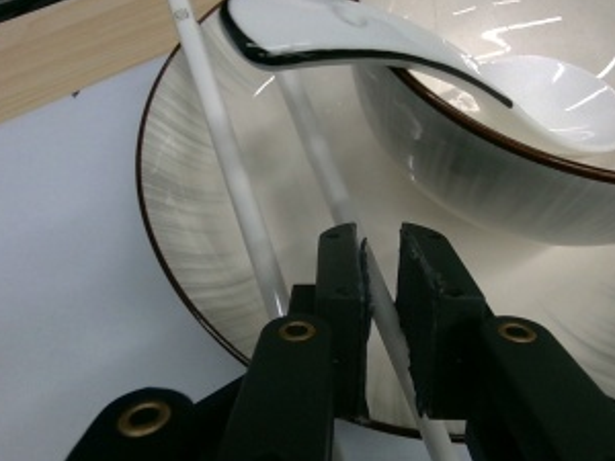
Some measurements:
<question>how far away is the plate at x=203, y=242 from the camera in this shot
Give it in millimeters.</question>
<answer>135 millimeters</answer>
<question>How far are the spot at x=201, y=302 and the spot at x=214, y=277 from each other, in millimeters?</question>
<answer>13 millimeters</answer>
<question>Find out if the spot at x=85, y=33 is farther than 100 millimeters from the camera
Reply YES or NO.</question>
<answer>YES</answer>
<question>Judge whether the spot at x=58, y=347 lies more than 100 millimeters away from the camera. Reply YES or NO.</question>
<answer>YES</answer>
<question>Estimate the distance between the camera and the spot at x=9, y=394. Give it in millimeters.</question>
<answer>139 millimeters</answer>
<question>Can you estimate how far the bowl at x=564, y=193 is from the plate at x=203, y=242, in millimeters?</question>
<answer>97 millimeters</answer>
<question>I'm wondering how far the spot at x=85, y=33 is from the spot at x=58, y=347. Give it in millimeters.</question>
<answer>175 millimeters</answer>
<question>Estimate the distance between the camera and the bowl at x=564, y=193. Give it in millimeters.</question>
<answer>79 millimeters</answer>
